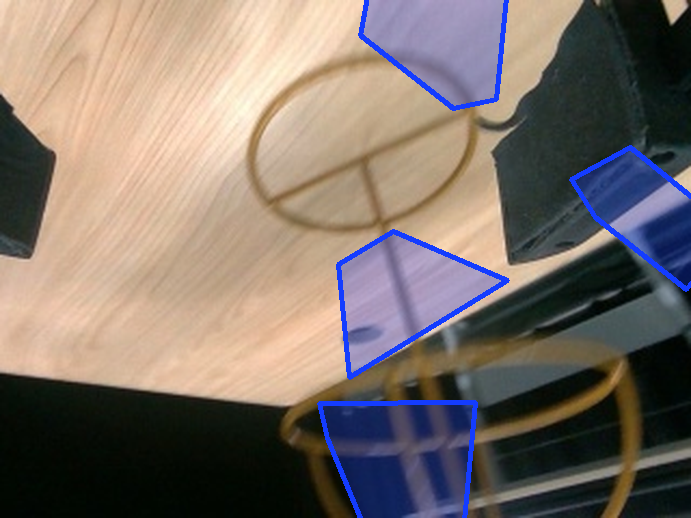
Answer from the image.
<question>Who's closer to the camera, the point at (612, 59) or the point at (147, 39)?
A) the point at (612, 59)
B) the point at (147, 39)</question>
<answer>A</answer>
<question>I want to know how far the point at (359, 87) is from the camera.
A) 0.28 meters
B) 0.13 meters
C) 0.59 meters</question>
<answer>A</answer>
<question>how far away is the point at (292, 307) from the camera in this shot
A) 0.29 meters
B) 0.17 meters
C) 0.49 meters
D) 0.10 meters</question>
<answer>C</answer>
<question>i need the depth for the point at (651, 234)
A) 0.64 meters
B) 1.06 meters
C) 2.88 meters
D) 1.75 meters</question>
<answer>D</answer>
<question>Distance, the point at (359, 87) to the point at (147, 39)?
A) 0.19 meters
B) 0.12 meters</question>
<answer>B</answer>
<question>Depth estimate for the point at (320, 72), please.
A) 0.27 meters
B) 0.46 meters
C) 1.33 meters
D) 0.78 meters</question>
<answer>A</answer>
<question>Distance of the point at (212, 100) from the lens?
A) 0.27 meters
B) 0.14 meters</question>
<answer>A</answer>
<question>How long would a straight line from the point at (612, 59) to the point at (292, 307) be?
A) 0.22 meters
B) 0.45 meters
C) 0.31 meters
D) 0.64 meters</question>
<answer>B</answer>
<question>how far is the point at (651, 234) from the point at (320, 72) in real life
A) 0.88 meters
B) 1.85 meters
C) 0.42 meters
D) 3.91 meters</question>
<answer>B</answer>
